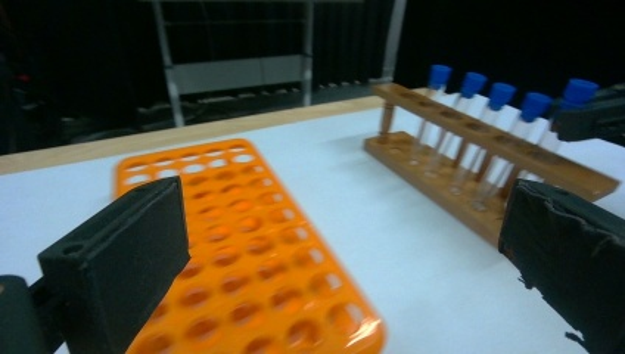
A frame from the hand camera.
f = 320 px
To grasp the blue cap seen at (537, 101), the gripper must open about 17 mm.
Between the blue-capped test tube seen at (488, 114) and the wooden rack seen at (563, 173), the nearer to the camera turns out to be the wooden rack.
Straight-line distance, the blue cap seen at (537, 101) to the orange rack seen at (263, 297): 242 mm.
